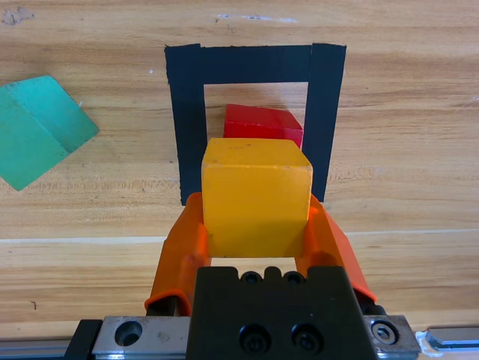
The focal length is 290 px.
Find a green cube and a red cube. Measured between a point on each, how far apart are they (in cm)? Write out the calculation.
Green cube: pixel (37, 138), depth ≈ 14.4 cm
Red cube: pixel (262, 124), depth ≈ 14.8 cm
Difference in the image plane ≈ 11.2 cm
Depth difference = 14.8 - 14.4 = 0.4 cm
Distance = sqrt(difference in the image plane^2 + depth difference^2) = sqrt(11.2^2 + 0.4^2) = 11.2 cm
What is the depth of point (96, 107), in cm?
17.8
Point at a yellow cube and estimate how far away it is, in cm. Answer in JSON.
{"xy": [256, 195], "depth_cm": 11.5}
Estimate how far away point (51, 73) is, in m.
0.168
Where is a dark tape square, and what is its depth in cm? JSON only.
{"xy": [188, 112], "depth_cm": 18.1}
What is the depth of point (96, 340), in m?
0.076
